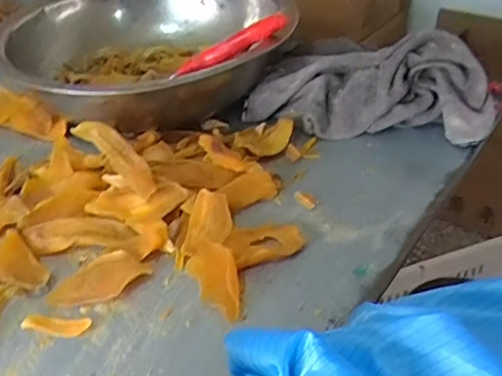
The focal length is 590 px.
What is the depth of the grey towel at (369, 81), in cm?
51.1
